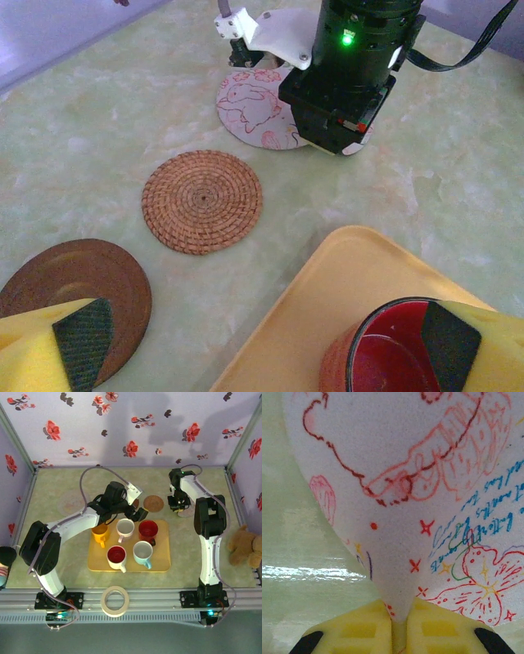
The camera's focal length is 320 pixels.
Input: Question for the scene: gripper goes 60 millimeters ahead in its facing direction — is the red cup at (x=385, y=351) still beyond it? True or false?
Output: true
Input: Could you work out how far sideways the hand has to go to line up with the red cup at (x=385, y=351) (mm)? A rough figure will do. Just the number. Use signs: + is right.
Output: 85
Input: How big is the sideways gap from the hand to the wicker coaster at (x=202, y=201), and which way (mm)? A rough figure will do. Just the number. Count right as positive.
Output: -58
